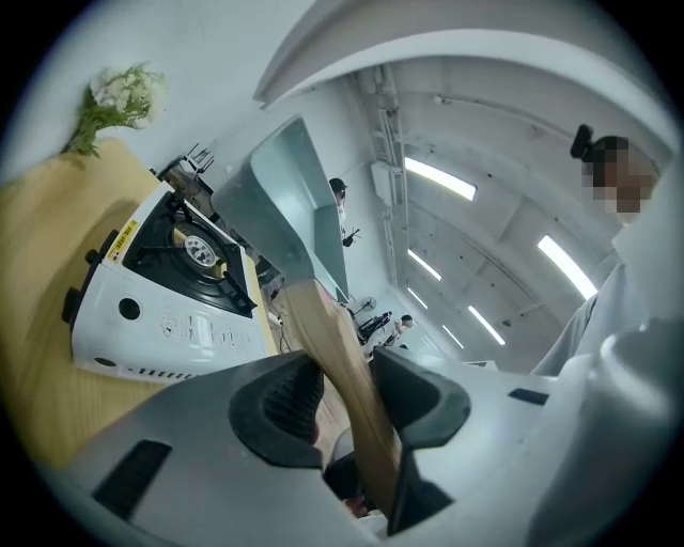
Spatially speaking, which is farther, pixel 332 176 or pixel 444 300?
pixel 444 300

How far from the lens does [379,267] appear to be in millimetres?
6179

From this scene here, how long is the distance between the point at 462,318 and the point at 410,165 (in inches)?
210.32

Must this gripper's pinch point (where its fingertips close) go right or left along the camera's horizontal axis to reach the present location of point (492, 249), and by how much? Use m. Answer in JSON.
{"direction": "right", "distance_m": 2.652}

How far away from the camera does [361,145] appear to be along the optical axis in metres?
2.70

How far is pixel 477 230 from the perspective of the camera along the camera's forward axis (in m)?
2.40

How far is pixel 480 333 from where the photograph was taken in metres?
4.20

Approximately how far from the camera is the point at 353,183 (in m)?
3.23

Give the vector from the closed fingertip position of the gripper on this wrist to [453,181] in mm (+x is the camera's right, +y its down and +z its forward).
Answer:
(1362, -1200, 1531)

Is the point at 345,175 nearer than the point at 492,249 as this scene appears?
No

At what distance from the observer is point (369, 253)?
5.19 meters

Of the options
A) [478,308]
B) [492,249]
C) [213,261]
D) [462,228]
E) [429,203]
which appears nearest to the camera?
[213,261]

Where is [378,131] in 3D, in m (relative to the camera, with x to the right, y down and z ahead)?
(0.647, -2.633, 2.429)

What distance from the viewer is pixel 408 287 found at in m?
6.84

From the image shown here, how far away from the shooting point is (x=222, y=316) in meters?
0.20

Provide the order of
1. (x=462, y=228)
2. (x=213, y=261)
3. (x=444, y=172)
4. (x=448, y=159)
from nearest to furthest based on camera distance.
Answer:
(x=213, y=261), (x=444, y=172), (x=448, y=159), (x=462, y=228)

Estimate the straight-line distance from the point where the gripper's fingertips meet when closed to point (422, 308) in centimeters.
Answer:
708.6

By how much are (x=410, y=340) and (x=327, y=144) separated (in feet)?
20.65

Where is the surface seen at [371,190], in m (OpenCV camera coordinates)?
(0.646, -1.951, 3.589)

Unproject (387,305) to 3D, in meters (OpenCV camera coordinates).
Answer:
(1.726, 1.315, 6.276)

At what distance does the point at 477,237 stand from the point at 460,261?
3.822 ft

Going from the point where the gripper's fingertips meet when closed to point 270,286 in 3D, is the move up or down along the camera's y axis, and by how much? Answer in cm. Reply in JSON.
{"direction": "down", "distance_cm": 15.7}

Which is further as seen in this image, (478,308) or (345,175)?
(478,308)

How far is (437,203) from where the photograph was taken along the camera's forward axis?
2891 millimetres

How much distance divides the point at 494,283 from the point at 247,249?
487.9cm

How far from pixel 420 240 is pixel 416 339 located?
3.56 meters

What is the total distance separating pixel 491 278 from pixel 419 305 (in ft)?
12.07
